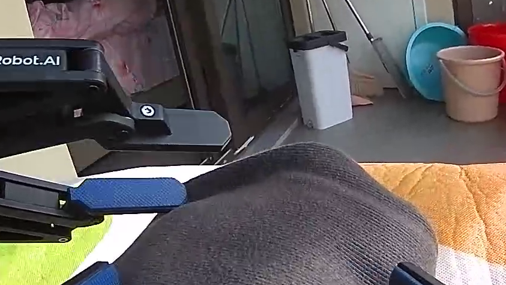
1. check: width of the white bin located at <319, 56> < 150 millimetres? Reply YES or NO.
NO
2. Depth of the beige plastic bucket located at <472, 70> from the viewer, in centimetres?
151.8 centimetres
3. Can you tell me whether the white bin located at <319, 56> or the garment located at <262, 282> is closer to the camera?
The garment
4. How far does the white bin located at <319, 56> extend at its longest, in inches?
15.5 inches
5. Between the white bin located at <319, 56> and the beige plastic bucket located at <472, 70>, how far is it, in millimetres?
607 millimetres
